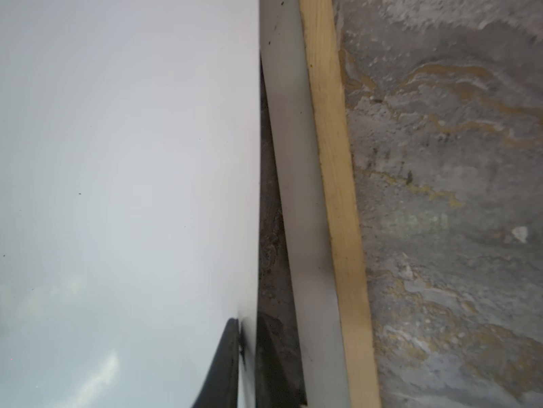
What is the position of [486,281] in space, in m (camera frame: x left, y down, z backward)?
(-0.098, 0.033, -0.118)

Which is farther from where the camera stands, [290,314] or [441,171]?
[290,314]

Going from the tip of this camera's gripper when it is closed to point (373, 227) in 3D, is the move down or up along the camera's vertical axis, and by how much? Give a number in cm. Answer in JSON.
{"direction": "up", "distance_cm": 3.7}

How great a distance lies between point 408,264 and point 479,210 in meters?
0.037

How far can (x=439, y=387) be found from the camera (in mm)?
127

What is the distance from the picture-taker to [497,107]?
111mm

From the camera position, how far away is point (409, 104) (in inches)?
4.72

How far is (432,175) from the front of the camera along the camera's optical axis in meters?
0.120

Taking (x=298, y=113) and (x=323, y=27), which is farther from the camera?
(x=298, y=113)

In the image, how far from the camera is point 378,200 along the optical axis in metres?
0.128

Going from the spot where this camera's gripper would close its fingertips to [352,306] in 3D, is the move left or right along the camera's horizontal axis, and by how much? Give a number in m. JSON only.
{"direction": "right", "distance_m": 0.051}

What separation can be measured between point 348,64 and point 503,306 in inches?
5.12

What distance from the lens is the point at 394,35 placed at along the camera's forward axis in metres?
0.119

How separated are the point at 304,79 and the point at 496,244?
118 mm

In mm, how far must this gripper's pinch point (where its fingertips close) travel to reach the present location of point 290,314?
60

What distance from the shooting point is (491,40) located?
110 millimetres

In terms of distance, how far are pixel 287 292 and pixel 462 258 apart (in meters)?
0.089

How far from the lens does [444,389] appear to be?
12.7cm

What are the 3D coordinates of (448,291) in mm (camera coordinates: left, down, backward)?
(-85, 39, -122)

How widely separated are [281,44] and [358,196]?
92 millimetres

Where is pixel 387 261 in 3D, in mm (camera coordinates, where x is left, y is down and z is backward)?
(-60, 28, -129)

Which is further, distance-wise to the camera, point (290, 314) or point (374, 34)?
point (290, 314)

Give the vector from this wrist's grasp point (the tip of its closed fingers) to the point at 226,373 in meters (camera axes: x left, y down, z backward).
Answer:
(0.001, -0.003, 0.029)

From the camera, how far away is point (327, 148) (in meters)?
0.114
